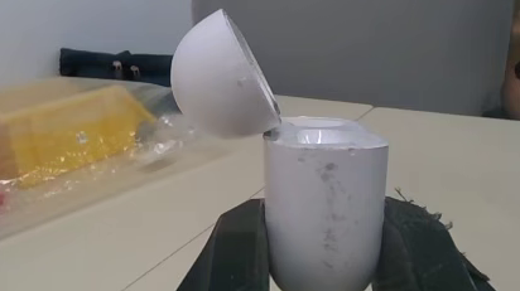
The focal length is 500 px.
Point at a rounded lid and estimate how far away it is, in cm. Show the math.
Position in the image: (222, 92)
Opposite edges: (190, 30), (243, 136)
Span in pixels = sqrt((243 - 190)**2 + (136 - 30)**2) = 119 px
Real span ~ 1.9 cm
Distance = focal length * real span / span in pixels = 500 * 1.9 / 119 = 8.0 cm
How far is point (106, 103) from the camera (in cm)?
51.3
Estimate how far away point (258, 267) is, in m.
0.071
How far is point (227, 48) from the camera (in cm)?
7.8
